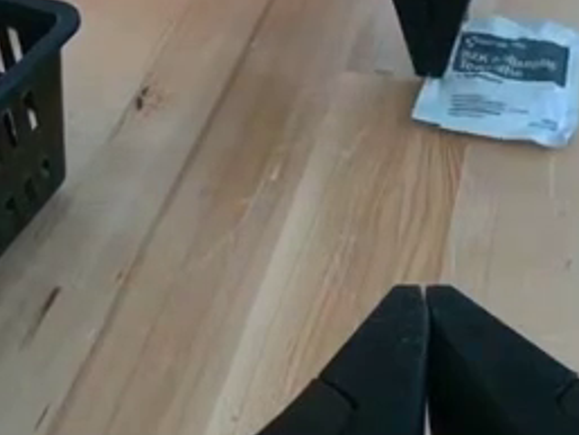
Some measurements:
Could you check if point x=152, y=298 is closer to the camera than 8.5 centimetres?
No.

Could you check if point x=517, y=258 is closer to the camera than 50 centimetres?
Yes.

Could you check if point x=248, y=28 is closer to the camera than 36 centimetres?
Yes.

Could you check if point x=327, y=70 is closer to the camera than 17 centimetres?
No.

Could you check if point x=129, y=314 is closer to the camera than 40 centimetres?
Yes.

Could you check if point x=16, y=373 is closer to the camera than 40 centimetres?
Yes.

